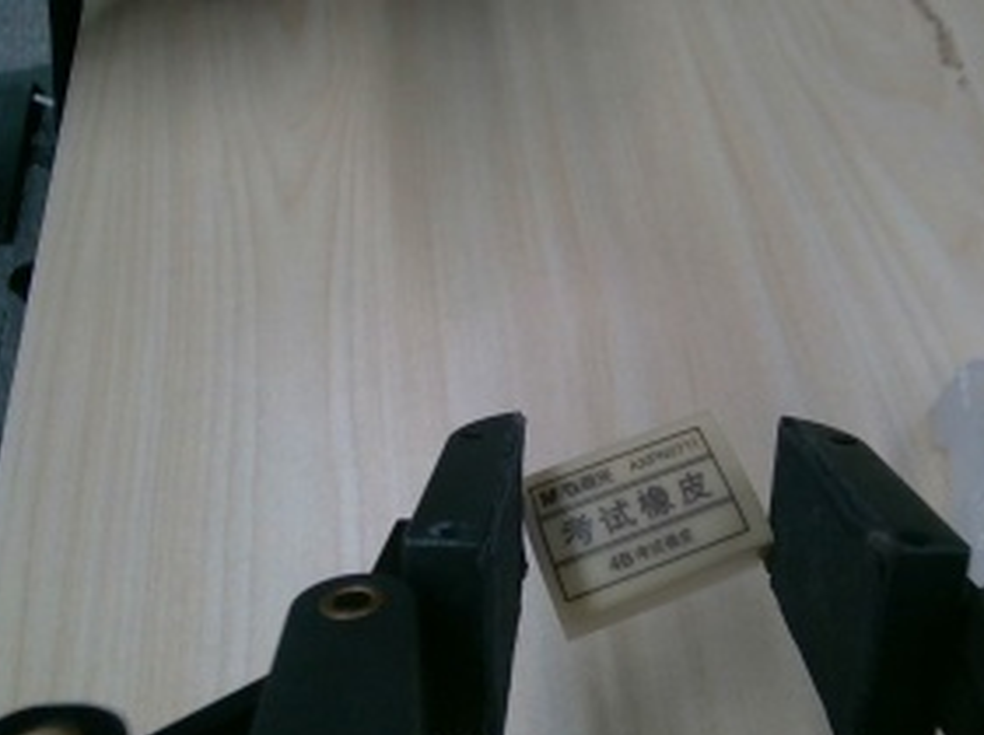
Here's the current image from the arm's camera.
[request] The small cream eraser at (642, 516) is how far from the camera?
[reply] Approx. 0.089 metres
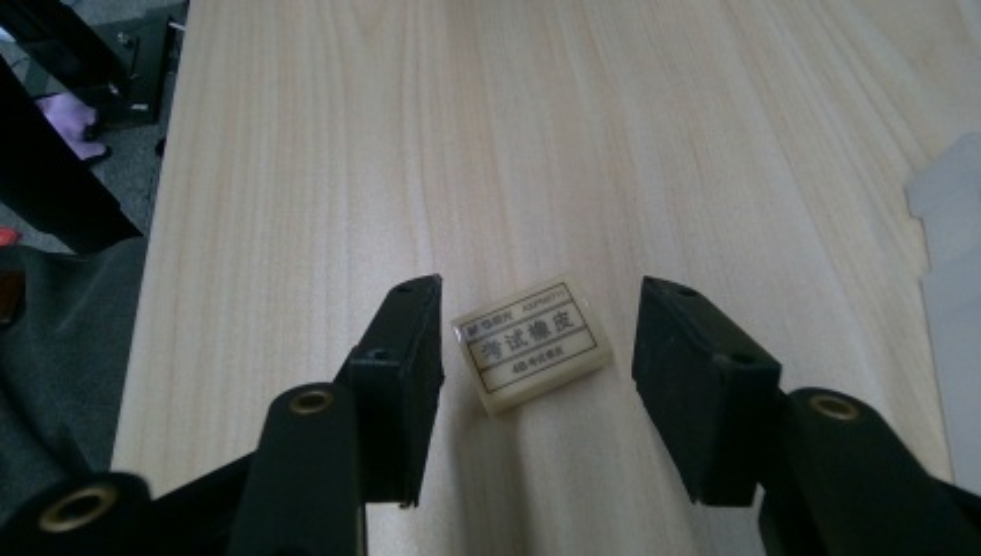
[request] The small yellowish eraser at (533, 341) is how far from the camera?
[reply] Approx. 0.116 metres
